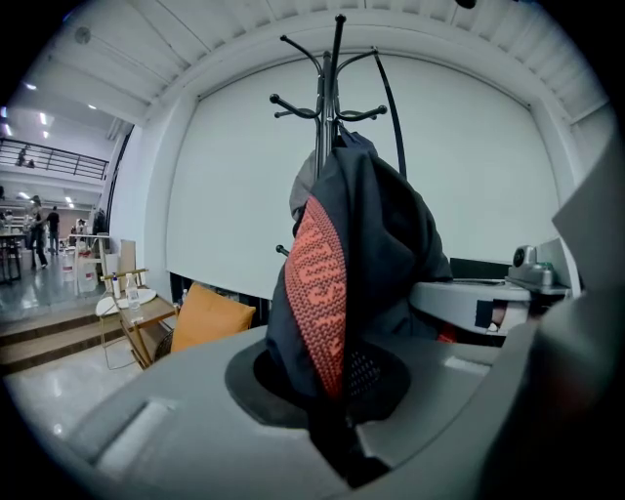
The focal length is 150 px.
Report the depth value at the garment @ [371, 244]. Round it. Tell me briefly. Roughly 4 inches.
How far is it from the garment @ [371, 244] over to the spot at pixel [220, 134]? Round it. Tell me briefly. Around 53 inches, point to point.
Please report the distance between the lens and the spot at pixel [345, 215]. Round it. Tell me briefly. It's 3 inches away.
How far back from the lens is the spot at pixel [371, 186]? Round it. Tell me briefly. Somewhere near 4 inches.
Let me know the depth of the spot at pixel [309, 133]. Round it. Tell me briefly. Close to 27 inches.
Could you figure out which of the spot at pixel [364, 171] and the spot at pixel [189, 200] is farther away? Tell me briefly. The spot at pixel [189, 200] is more distant.
